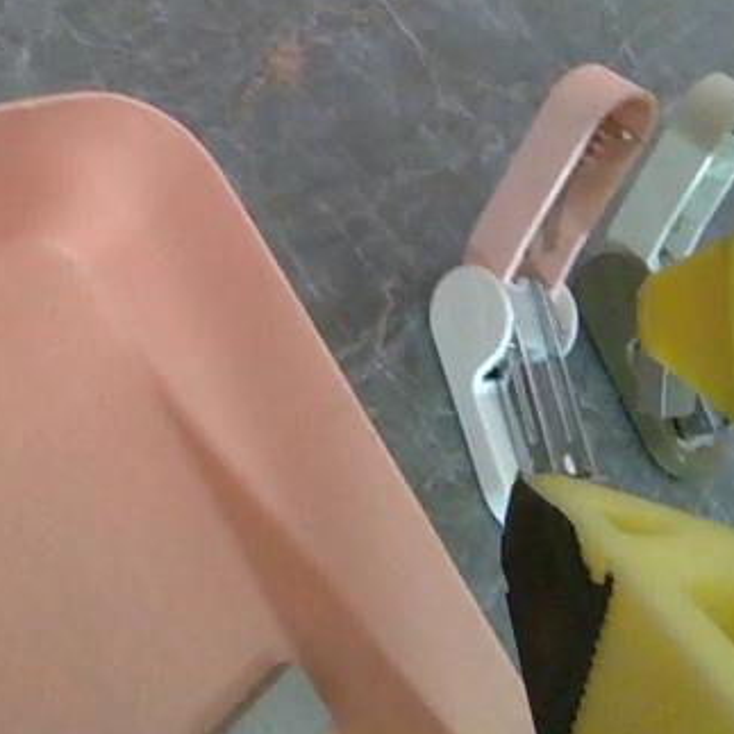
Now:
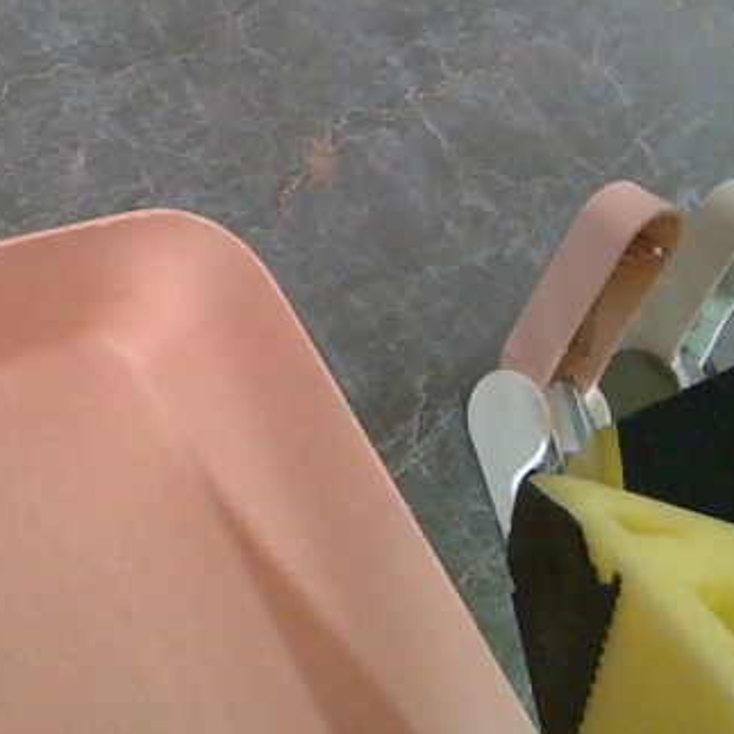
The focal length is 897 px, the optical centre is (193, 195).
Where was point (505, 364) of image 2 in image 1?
[468, 260]
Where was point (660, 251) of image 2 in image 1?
[630, 137]
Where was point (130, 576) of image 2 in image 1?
[73, 479]
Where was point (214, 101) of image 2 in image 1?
out of view
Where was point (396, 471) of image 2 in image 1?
[360, 378]
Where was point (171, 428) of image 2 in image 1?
[119, 331]
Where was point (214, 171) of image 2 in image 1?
[171, 70]
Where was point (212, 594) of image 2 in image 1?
[161, 498]
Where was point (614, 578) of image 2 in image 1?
on the gripper
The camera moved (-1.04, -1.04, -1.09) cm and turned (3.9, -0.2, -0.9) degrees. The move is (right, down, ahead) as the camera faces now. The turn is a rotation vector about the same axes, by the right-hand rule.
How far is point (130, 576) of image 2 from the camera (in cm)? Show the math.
Same point in image 1: (73, 479)
Lens distortion: small
Without the rotation = (73, 479) rotated by (-3.9, 0.2, 0.9) degrees = (68, 546)
Shift in x = 68 - 130 = -62 px
Pixels from centre = 68 - 193 = -125 px
Depth = (focal length * move right - pixels from centre * move ahead) / shift = (897 * (-1.04) - (-125) * (-1.09)) / (-62) = (-932.88 - 136.25) / (-62) = -1069.13 / (-62) = 17.2 cm
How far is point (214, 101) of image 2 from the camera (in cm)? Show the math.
Same point in image 1: out of view, so can't triangulate
Depth ≈ 26.3 cm
